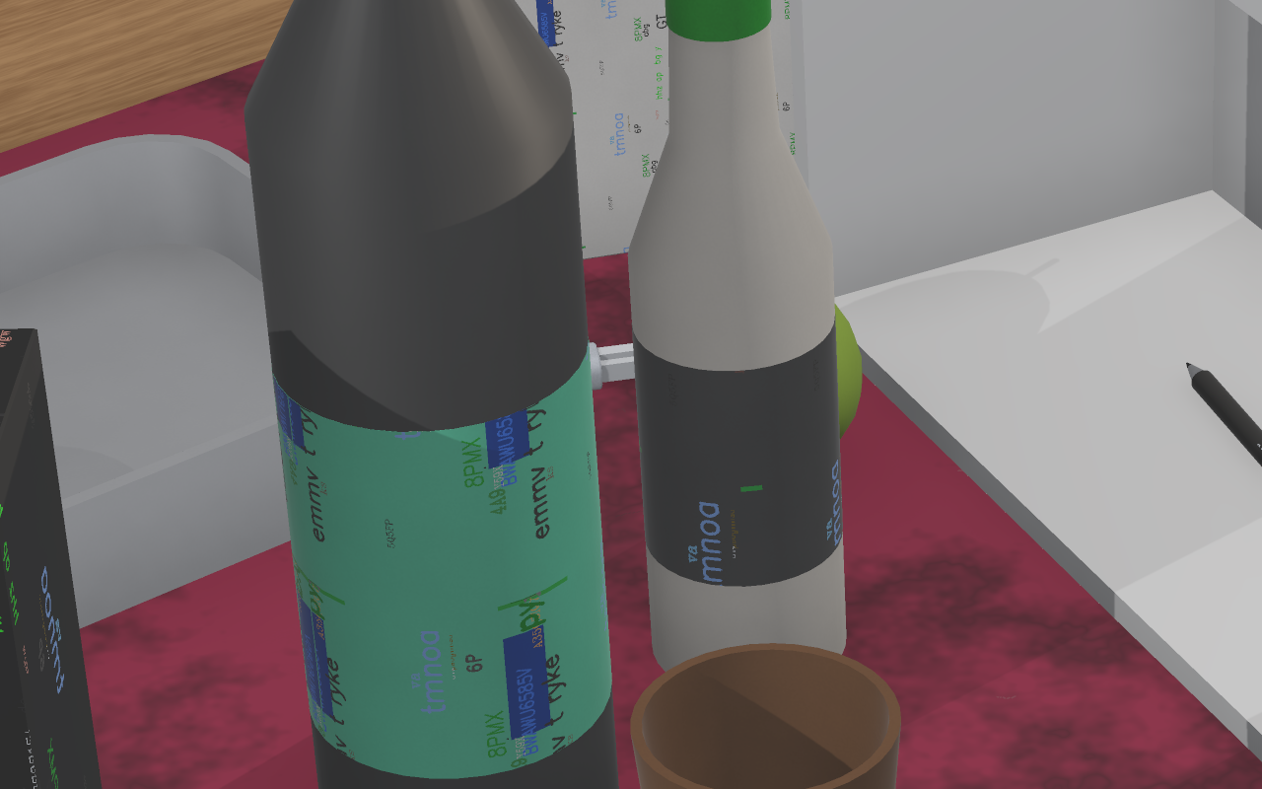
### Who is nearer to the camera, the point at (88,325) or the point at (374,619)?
The point at (374,619)

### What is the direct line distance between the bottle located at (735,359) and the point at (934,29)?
Approx. 25 cm

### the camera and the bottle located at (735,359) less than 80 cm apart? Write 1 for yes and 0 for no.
0

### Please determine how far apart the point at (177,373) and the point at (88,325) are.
Approx. 5 cm

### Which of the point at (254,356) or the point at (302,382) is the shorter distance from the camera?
The point at (302,382)

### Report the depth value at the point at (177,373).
Approx. 155 cm

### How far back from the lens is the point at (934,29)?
Approx. 153 cm

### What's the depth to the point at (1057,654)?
Approx. 139 cm

